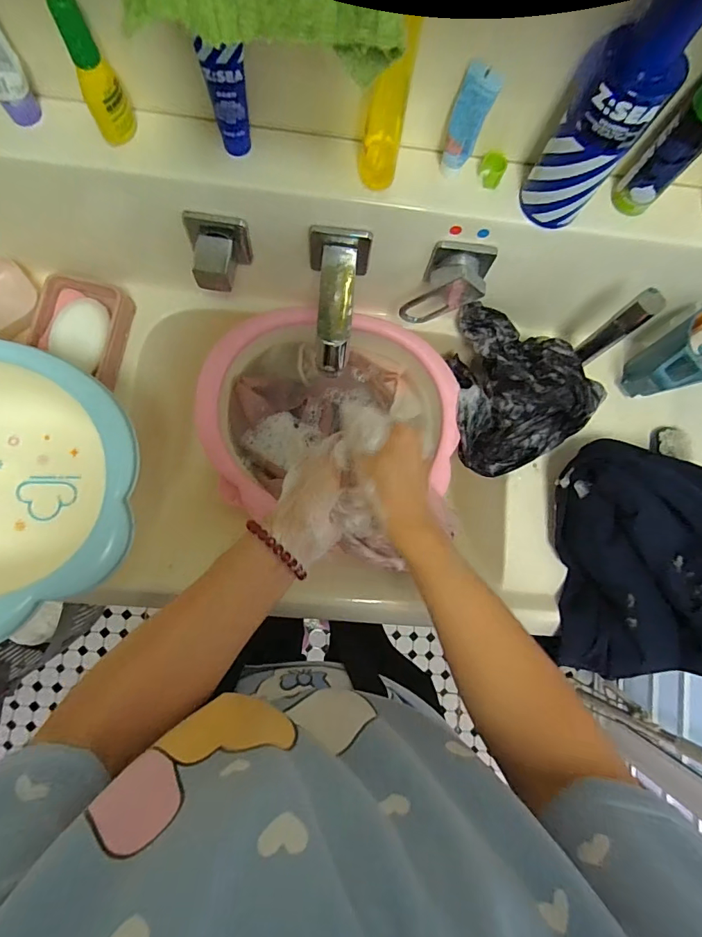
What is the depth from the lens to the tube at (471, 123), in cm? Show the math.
Opposite edges: (488, 66), (446, 171)
True span across the line of sight ≈ 8.8 cm
Span in the image = sqrt((488 - 446)^2 + (171 - 66)^2) = 113 px
Focal length ≈ 450 px
Depth = focal length * true span / span in the image = 450 * 8.8 / 113 = 35.0 cm
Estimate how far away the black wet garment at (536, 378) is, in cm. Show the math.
Opposite edges: (488, 306), (488, 478)
True span across the line of sight ≈ 19.4 cm
Span in the image = 478 - 306 = 172 px
Depth = focal length * true span / span in the image = 450 * 19.4 / 172 = 50.8 cm
